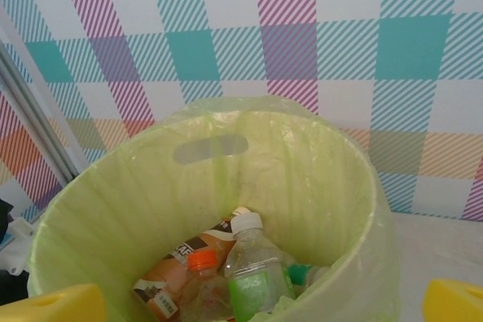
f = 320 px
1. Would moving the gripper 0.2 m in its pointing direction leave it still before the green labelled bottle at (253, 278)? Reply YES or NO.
NO
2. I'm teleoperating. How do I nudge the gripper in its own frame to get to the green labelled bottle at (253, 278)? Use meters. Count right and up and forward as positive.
(-0.005, -0.141, 0.155)
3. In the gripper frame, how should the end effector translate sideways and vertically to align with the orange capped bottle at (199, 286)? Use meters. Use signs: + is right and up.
(-0.061, -0.174)
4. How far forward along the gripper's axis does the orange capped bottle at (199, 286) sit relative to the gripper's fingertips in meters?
0.178
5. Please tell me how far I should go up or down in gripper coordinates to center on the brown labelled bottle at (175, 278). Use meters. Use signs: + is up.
-0.176
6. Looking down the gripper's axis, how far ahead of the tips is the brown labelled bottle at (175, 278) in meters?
0.191
